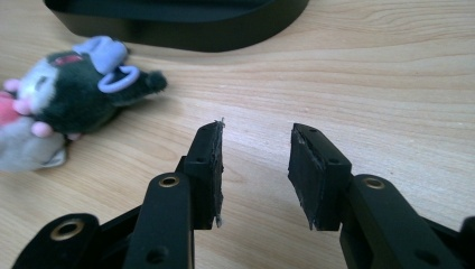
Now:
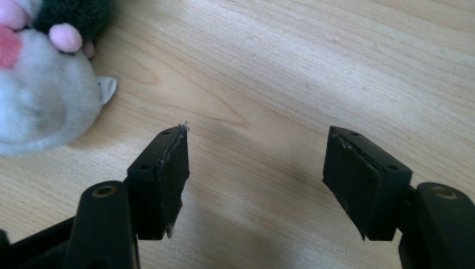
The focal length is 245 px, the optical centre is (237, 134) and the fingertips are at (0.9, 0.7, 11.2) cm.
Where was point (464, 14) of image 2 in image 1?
[402, 78]
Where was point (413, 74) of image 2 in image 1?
[376, 123]
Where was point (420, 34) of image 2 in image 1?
[372, 95]
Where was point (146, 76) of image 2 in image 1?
[169, 155]
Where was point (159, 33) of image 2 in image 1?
[177, 125]
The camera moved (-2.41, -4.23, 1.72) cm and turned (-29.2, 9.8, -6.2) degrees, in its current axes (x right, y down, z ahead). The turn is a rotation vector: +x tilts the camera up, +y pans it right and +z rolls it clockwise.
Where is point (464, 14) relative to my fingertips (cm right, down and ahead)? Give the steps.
Match in image 1: (402, 78)
Lens distortion: small
With the camera's turn undone = (402, 78) rotated by (29.2, -9.8, 6.2) degrees = (393, -48)
Shift in x = 393 - 464 = -71 px
Pixels from centre = 393 - 237 = 156 px
Depth = (focal length · move right - pixels from centre · move ahead) / shift = (245 · (-2.41) - 156 · 1.72) / (-71) = (-590.45 - 268.32) / (-71) = -858.77 / (-71) = 12.1 cm
Right of the camera = (x - centre x) · depth / focal length = (464 - 237) · 12.1 / 245 = 11.2 cm
Down from the camera = (y - centre y) · depth / focal length = (14 - 134) · 12.1 / 245 = -5.9 cm
Offset = (right, down, depth) - fingertips = (11.2, -5.9, 12.1) - (0.9, 0.7, 11.2) = (10.3, -6.6, 0.9) cm
Between the fingers? no
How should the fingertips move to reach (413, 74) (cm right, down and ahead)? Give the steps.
Match in image 1: (376, 123)
Lens distortion: small
With the camera's turn undone = (376, 123) rotated by (29.2, -9.8, 6.2) degrees = (348, 5)
Shift in y = 5 - 74 = -69 px
Pixels from centre = 5 - 134 = -129 px
Depth = (focal length · move down - pixels from centre · move ahead) / shift = (245 · (-4.23) - (-129) · 1.72) / (-69) = (-1036.35 - (-221.88)) / (-69) = -814.47 / (-69) = 11.8 cm
Right of the camera ≈ 8.6 cm
Down from the camera ≈ -2.9 cm
Offset = (right, down, depth) - fingertips = (8.6, -2.9, 11.8) - (0.9, 0.7, 11.2) = (7.7, -3.6, 0.6) cm
Between the fingers? no
